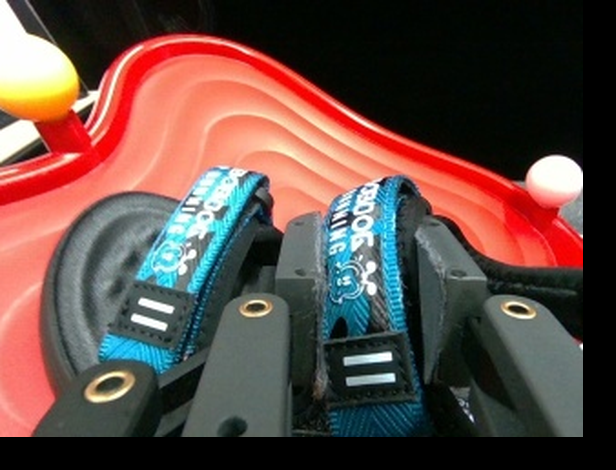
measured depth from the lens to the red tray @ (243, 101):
24.8 centimeters.
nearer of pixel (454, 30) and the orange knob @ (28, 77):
The orange knob @ (28, 77).
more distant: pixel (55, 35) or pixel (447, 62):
Pixel (55, 35).
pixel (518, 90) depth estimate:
120.8 centimeters.
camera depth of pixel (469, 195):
25.9 centimeters.
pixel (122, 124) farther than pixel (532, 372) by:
15.2 centimeters.
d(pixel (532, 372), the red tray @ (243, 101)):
22.5 centimeters.
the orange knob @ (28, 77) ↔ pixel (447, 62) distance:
130.2 centimeters.
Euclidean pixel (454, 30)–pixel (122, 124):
122.4 centimeters.
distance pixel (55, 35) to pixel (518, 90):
167.0 centimeters.
